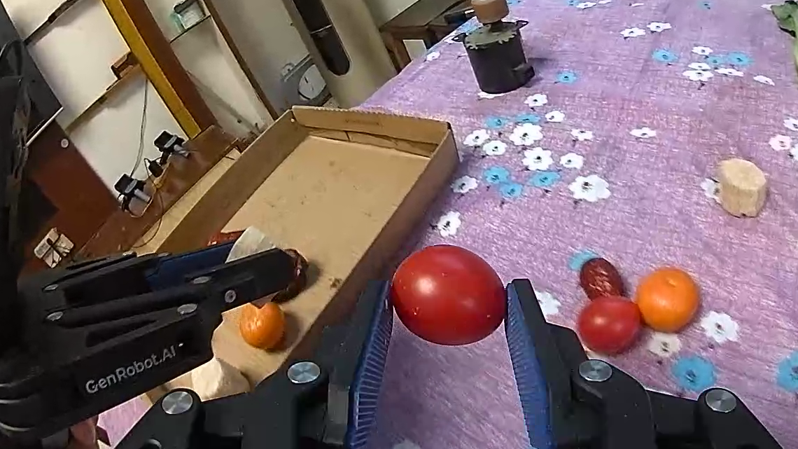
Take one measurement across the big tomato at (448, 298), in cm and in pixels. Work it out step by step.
Physical span ~ 2.8 cm
Endpoints: (448, 245), (448, 344)
Apparent span = 344 - 245 = 99 px
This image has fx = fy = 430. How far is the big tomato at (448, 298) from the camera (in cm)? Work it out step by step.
Distance from the camera = focal length * physical span / apparent span = 430 * 2.8 / 99 = 12.2 cm
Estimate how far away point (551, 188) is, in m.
0.296
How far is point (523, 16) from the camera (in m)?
0.535
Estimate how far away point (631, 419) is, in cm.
6.3
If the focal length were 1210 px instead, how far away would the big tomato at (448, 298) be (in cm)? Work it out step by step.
Distance from the camera = focal length * physical span / apparent span = 1210 * 2.8 / 99 = 34.2 cm
